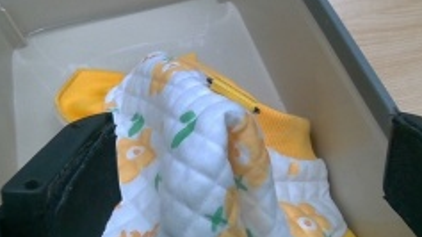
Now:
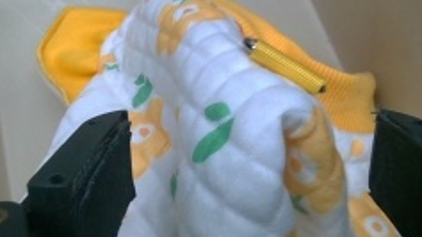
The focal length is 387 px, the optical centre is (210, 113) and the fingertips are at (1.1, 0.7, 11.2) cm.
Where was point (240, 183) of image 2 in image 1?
[199, 153]
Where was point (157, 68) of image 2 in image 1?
[148, 106]
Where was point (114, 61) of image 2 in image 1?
[115, 106]
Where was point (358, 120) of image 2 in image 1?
[296, 149]
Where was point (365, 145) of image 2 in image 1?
[301, 167]
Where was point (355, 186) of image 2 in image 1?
[293, 197]
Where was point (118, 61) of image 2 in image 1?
[118, 106]
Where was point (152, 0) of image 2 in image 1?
[147, 61]
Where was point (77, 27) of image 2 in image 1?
[86, 84]
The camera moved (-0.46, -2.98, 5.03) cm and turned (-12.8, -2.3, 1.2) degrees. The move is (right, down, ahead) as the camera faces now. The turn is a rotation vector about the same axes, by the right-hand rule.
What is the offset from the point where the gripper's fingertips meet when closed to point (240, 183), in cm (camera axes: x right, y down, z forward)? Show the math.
Match in image 1: (199, 153)
Lens distortion: small
With the camera's turn undone = (199, 153) rotated by (12.8, 2.3, -1.2) degrees = (215, 66)
Disparity in y = 66 - 183 = -117 px
Pixels from centre = 66 - 113 = -47 px
Depth = (focal length * move down - pixels from centre * move ahead) / disparity = (387 * (-2.98) - (-47) * 5.03) / (-117) = (-1153.26 - (-236.41)) / (-117) = -916.85 / (-117) = 7.8 cm
Right of the camera = (x - centre x) * depth / focal length = (240 - 210) * 7.8 / 387 = 0.6 cm
Down from the camera = (y - centre y) * depth / focal length = (183 - 113) * 7.8 / 387 = 1.4 cm
From the fingertips = (right, down, depth) - fingertips = (0.6, 1.4, 7.8) - (1.1, 0.7, 11.2) = (-0.5, 0.7, -3.4) cm
Would closing now pinch that exact spot? maybe
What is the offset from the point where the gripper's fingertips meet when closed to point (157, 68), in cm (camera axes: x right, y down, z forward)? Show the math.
Match in image 1: (148, 106)
Lens distortion: small
With the camera's turn undone = (148, 106) rotated by (12.8, 2.3, -1.2) degrees = (161, 19)
Disparity in y = 19 - 68 = -49 px
Pixels from centre = 19 - 113 = -94 px
Depth = (focal length * move down - pixels from centre * move ahead) / disparity = (387 * (-2.98) - (-94) * 5.03) / (-49) = (-1153.26 - (-472.82)) / (-49) = -680.44 / (-49) = 13.9 cm
Right of the camera = (x - centre x) * depth / focal length = (157 - 210) * 13.9 / 387 = -1.9 cm
Down from the camera = (y - centre y) * depth / focal length = (68 - 113) * 13.9 / 387 = -1.6 cm
From the fingertips = (right, down, depth) - fingertips = (-1.9, -1.6, 13.9) - (1.1, 0.7, 11.2) = (-3.0, -2.3, 2.7) cm
Would closing now pinch that exact spot? no
